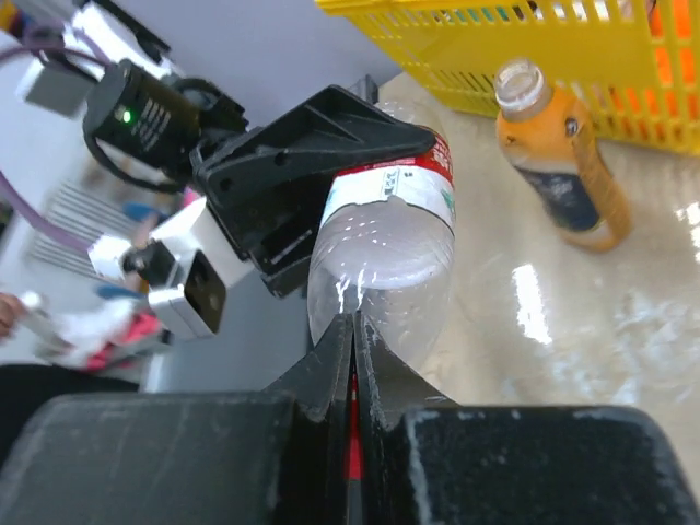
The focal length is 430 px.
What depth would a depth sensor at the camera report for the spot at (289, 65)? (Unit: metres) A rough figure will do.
About 0.77 m.

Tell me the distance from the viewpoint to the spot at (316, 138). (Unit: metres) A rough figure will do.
The depth is 0.25 m.

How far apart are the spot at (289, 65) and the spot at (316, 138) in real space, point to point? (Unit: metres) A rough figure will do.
They're about 0.60 m apart.

